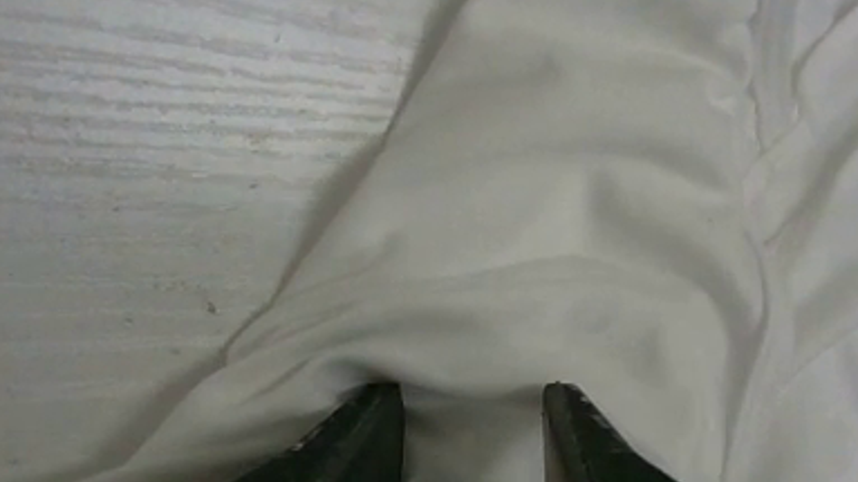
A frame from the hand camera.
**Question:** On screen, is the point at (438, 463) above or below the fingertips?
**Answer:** Below.

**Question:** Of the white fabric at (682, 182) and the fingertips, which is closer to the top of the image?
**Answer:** The white fabric at (682, 182).

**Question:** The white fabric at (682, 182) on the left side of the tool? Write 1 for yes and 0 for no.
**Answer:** 0

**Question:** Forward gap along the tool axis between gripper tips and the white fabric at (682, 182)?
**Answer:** Roughly 6.2 centimetres.

